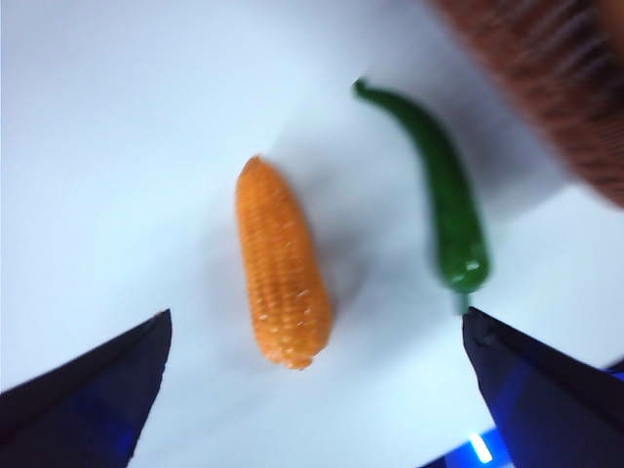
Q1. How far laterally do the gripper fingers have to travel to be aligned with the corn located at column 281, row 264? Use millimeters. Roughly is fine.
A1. left 22

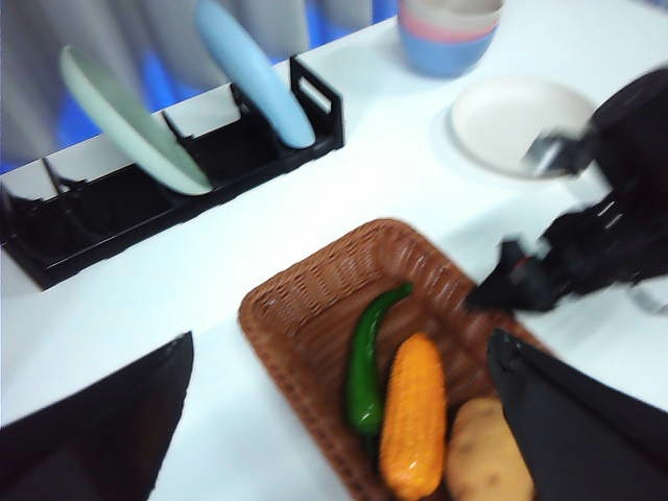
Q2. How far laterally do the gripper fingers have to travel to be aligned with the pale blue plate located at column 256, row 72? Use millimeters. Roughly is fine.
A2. left 86

